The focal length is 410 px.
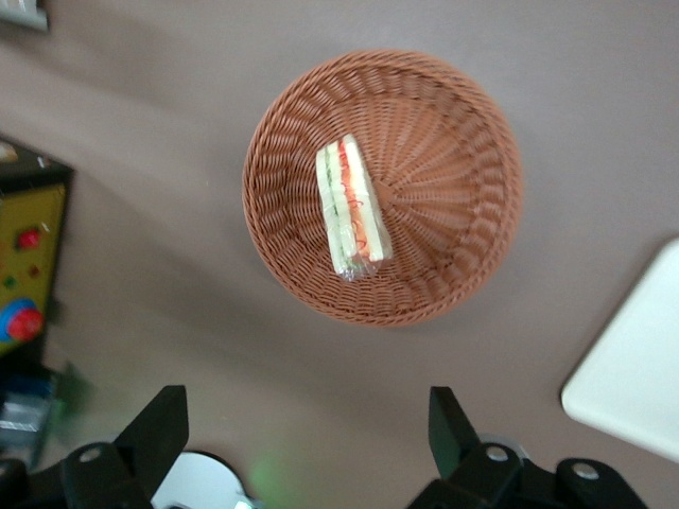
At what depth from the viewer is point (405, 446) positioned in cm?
59.9

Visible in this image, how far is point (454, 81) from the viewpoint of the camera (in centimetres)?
38.8

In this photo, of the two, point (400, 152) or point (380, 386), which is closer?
point (400, 152)

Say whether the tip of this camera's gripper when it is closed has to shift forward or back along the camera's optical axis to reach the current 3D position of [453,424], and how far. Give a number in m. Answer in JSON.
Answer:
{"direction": "back", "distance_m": 0.045}

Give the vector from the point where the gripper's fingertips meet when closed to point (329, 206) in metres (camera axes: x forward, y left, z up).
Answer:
(0.250, 0.001, 0.106)

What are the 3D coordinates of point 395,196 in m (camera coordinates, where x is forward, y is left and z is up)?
(0.470, -0.060, 0.072)

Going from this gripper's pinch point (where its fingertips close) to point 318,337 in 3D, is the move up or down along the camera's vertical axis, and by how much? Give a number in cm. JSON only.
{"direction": "down", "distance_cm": 5.3}

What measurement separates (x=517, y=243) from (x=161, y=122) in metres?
0.45

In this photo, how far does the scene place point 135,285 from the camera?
57.1 centimetres

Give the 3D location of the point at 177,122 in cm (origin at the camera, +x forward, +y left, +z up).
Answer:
(49.1, 19.7, 16.5)

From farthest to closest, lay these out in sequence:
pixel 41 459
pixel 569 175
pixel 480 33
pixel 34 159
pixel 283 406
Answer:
1. pixel 41 459
2. pixel 283 406
3. pixel 34 159
4. pixel 569 175
5. pixel 480 33

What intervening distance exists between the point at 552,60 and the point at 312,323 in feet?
1.35

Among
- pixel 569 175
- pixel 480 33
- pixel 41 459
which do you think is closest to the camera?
pixel 480 33

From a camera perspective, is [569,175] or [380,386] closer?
[569,175]

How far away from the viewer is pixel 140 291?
1.879ft

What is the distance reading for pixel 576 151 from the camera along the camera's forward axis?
0.45 m

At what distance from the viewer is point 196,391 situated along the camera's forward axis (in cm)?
61.5

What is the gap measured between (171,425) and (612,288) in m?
0.52

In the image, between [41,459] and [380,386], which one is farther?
[41,459]

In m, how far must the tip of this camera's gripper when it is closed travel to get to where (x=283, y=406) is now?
0.47

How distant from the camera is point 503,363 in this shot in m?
0.54

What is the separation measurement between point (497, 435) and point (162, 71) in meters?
0.64

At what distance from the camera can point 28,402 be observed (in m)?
0.59

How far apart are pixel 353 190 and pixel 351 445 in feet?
1.31

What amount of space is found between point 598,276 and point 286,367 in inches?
16.39

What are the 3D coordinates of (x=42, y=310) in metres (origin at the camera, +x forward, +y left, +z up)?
(0.573, 0.420, -0.070)

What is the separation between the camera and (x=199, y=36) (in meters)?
0.46
